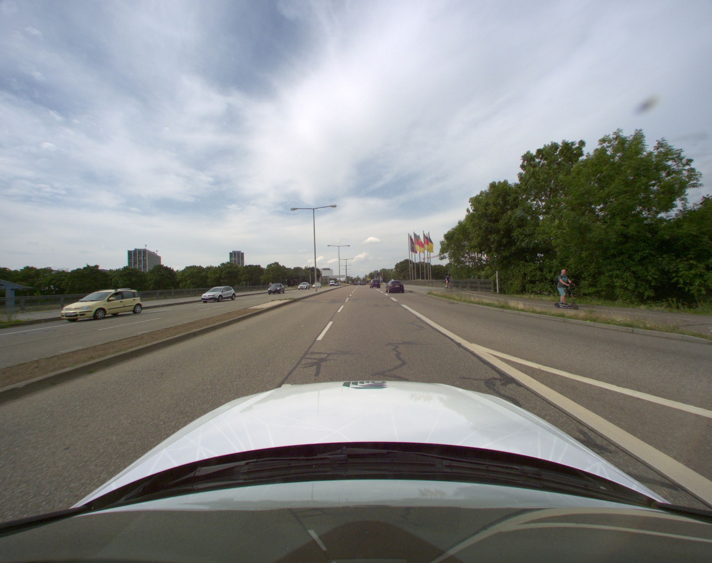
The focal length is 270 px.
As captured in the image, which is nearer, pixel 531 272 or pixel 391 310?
pixel 391 310

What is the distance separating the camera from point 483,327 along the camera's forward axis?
8477 mm

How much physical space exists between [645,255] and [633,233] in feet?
5.14

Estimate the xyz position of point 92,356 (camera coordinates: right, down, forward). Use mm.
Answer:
(-5061, 1432, 5025)

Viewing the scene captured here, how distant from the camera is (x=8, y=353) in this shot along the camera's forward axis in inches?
258

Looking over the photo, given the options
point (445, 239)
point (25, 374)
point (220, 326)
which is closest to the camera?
point (25, 374)

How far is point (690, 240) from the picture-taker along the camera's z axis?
37.1ft

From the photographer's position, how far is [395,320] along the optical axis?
32.4 feet

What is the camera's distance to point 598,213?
49.0 feet

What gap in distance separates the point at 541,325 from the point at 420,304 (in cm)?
759

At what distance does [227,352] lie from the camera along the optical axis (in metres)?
5.77

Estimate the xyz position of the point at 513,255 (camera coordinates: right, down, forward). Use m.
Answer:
(10.80, -1.68, 18.88)

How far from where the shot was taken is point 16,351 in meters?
6.80

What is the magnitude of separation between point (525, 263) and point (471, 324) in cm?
1200

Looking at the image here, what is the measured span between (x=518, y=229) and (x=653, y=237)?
5.66m

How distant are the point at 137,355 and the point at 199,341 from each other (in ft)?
4.80

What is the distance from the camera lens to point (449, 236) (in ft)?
80.8

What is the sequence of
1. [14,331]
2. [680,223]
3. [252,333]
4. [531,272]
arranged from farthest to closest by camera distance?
[531,272]
[680,223]
[14,331]
[252,333]

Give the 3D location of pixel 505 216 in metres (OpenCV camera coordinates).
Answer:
(9.18, -3.95, 16.91)

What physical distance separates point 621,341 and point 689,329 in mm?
2629

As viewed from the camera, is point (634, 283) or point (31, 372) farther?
point (634, 283)

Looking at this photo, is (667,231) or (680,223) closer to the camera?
(667,231)

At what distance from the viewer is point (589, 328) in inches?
339
